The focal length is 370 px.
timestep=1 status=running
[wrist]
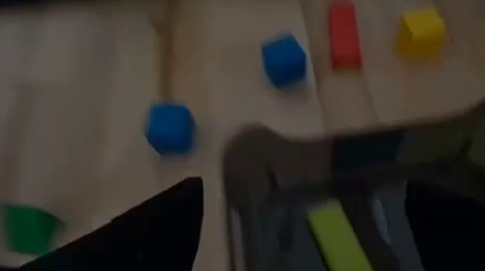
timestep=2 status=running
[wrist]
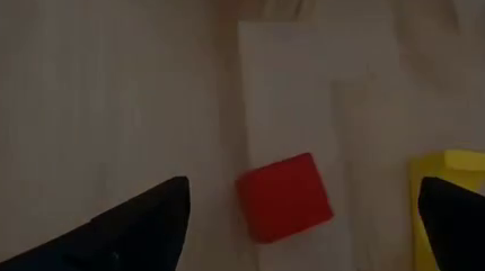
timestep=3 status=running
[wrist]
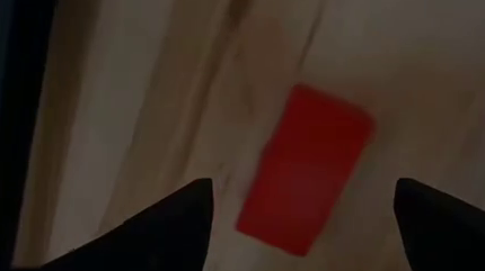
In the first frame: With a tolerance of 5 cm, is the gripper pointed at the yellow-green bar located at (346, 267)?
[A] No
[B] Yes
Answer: [A] No
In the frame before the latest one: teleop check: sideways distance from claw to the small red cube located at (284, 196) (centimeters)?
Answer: Left by 0.6 cm
